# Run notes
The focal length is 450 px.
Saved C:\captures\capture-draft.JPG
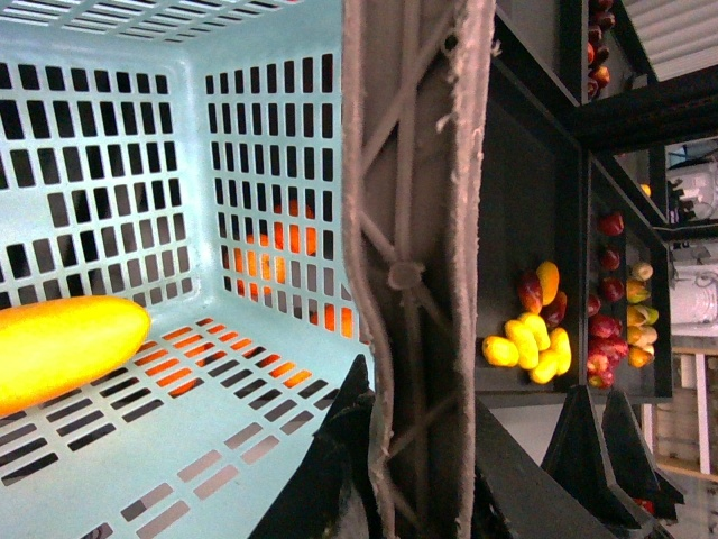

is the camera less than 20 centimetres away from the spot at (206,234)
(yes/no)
no
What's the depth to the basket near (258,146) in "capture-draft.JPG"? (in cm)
30.6
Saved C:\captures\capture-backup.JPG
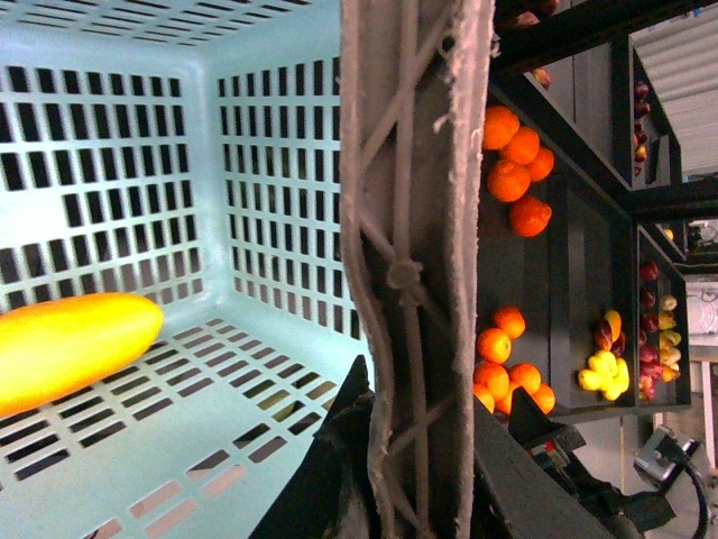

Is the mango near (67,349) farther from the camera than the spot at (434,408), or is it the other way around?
mango near (67,349)
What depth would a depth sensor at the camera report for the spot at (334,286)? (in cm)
30.2
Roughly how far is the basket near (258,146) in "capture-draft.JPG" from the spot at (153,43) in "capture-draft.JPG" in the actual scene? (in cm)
9.1
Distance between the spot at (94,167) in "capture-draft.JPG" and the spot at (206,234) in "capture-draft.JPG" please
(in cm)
9.1
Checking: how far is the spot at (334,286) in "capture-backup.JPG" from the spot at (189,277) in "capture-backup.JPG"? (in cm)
12.7
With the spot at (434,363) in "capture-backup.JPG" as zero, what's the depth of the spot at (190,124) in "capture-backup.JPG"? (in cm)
25.6
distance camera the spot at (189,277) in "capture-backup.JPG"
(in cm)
35.0
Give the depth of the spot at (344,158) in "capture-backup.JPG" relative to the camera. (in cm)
6.5
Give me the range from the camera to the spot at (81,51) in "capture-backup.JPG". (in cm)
26.2
